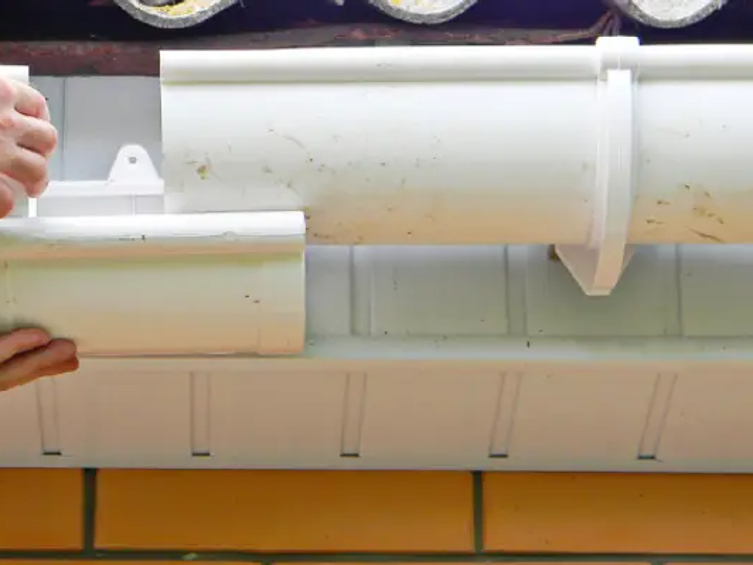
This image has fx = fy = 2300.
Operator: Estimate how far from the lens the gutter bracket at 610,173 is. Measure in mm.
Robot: Somewhere near 1410 mm.
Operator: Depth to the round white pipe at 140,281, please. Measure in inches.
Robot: Around 56.5 in.
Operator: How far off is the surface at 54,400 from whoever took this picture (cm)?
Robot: Its depth is about 163.2 cm.
